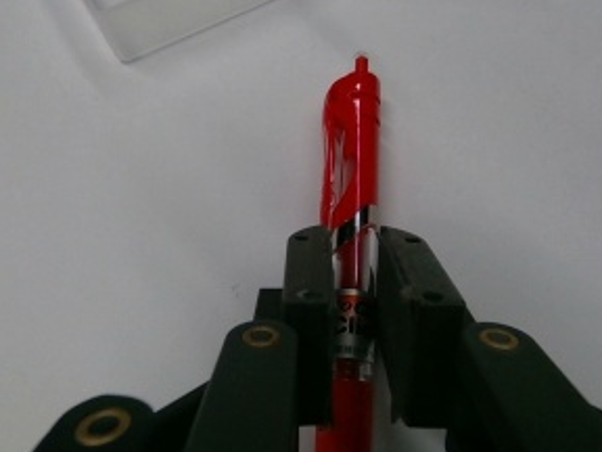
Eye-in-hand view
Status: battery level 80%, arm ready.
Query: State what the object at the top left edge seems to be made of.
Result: It seems to be made of clear plastic.
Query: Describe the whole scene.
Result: A dark two-fingered gripper is positioned around a red pen on a plain white surface. Part of a clear, flat-looking object with a rounded corner shows at the top left.
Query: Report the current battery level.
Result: 80%
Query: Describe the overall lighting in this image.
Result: Dim and soft, somewhat grey
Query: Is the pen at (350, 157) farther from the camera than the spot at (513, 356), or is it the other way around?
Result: Of the pen at (350, 157) and the spot at (513, 356), the more remote from the camera is the pen at (350, 157).
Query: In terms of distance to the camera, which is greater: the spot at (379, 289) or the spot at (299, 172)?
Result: Checking the spot at (379, 289) against the spot at (299, 172), the farther from the camera turns out to be the spot at (299, 172).
